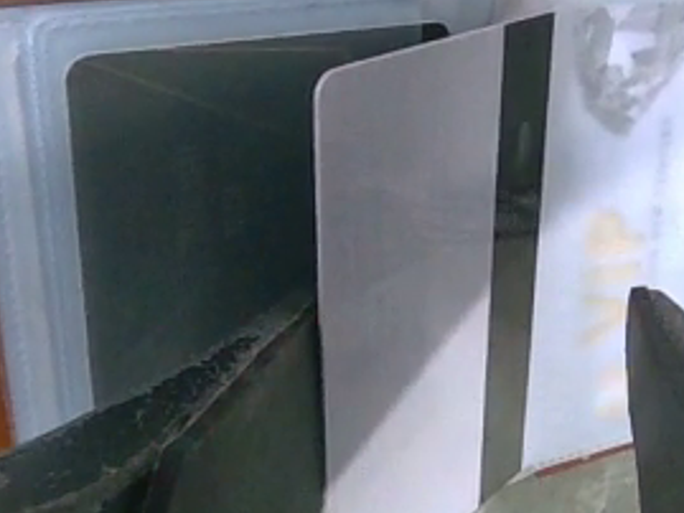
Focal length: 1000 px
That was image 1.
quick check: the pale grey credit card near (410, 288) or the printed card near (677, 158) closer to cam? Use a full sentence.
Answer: In the comparison between the pale grey credit card near (410, 288) and the printed card near (677, 158), the closer to the camera is the pale grey credit card.
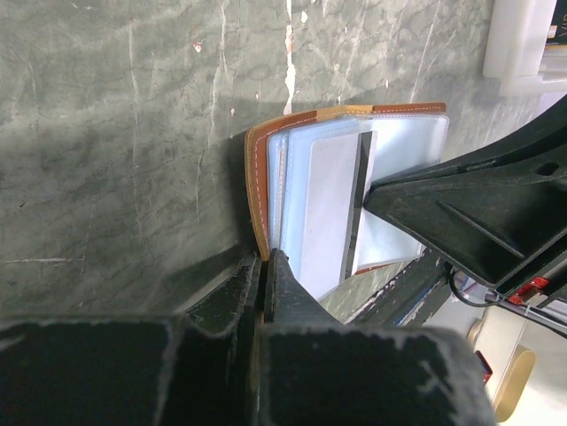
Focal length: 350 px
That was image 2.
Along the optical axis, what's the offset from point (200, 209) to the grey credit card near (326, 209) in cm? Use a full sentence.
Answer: Taking point (200, 209) as the reference, the grey credit card near (326, 209) is farther away by 3.4 centimetres.
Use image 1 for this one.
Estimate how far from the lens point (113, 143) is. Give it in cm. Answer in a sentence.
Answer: The distance between the camera and point (113, 143) comes out to 13.3 centimetres.
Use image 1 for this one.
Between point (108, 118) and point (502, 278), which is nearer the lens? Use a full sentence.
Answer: In the depth comparison of point (502, 278) and point (108, 118), the closer one is point (108, 118).
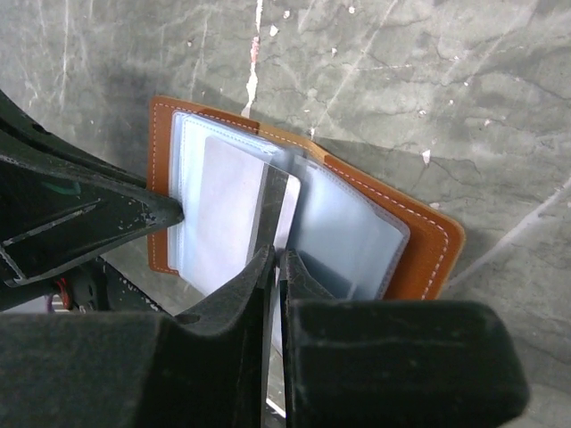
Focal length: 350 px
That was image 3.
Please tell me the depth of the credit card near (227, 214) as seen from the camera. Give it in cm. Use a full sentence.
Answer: From the viewpoint of this photo, the credit card near (227, 214) is 16.7 centimetres away.
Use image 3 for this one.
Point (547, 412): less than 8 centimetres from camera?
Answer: no
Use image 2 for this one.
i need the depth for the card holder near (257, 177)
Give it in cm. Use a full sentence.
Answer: The estimated depth of the card holder near (257, 177) from the camera is 12.5 centimetres.
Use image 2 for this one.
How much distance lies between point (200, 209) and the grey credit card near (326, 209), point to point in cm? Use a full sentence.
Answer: The actual distance between point (200, 209) and the grey credit card near (326, 209) is close to 6.3 centimetres.
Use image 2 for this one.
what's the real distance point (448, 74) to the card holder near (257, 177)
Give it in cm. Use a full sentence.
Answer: Taking depth into account, point (448, 74) and the card holder near (257, 177) are 21.8 centimetres apart.
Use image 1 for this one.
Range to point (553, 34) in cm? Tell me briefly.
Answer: The z-distance from the camera to point (553, 34) is 14.8 centimetres.
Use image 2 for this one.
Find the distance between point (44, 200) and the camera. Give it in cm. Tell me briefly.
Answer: Point (44, 200) lies at roughly 9.5 centimetres from the camera.
